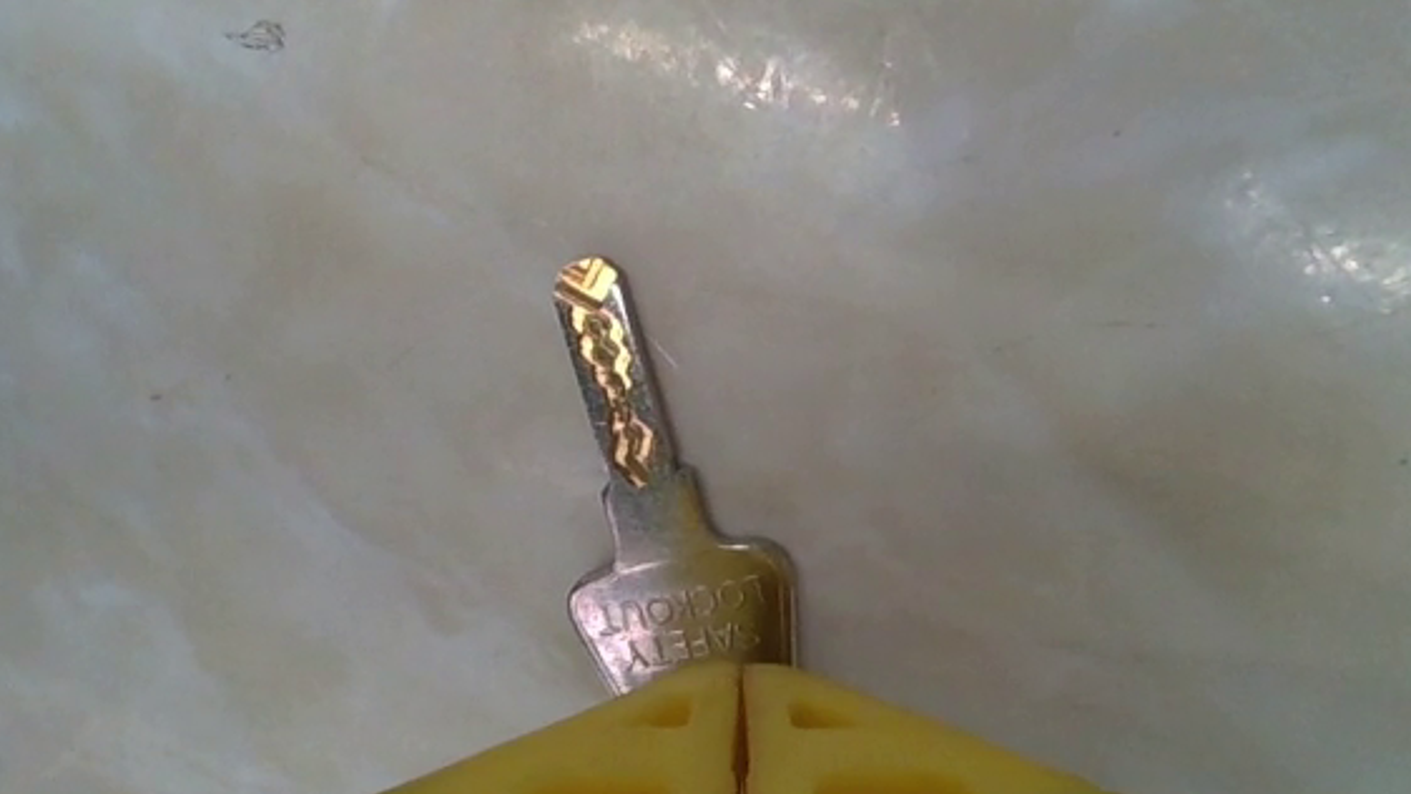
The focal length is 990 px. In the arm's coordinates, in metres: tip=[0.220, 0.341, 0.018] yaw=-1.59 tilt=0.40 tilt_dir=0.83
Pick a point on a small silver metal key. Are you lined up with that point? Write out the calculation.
Small silver metal key: at (651, 506)
Spot straight below the gripper: (772, 664)
Gap right in the picture ≈ -0.011 m
Gap up in the picture ≈ 0.017 m
Picture right, in the arm's axes = (cos(yaw), sin(yaw)) = (cos(-1.59), sin(-1.59)) = (-0.019, -1.000)
Picture up, in the arm's axes = (-sin(yaw), cos(yaw)) = (1.000, -0.019)
Move = gap right × picture right + gap up × picture up = -0.011 × (-0.019, -1.000) + 0.017 × (1.000, -0.019) = (0.017, 0.011) m
Goal = tip + move = (0.220, 0.341) + (0.017, 0.011) = (0.237, 0.352) m
Distance to move = √(0.017² + 0.011²) = 0.02025 m
Lined up (within 0.02 m)? 0.02025 ≥ 0.02, so no
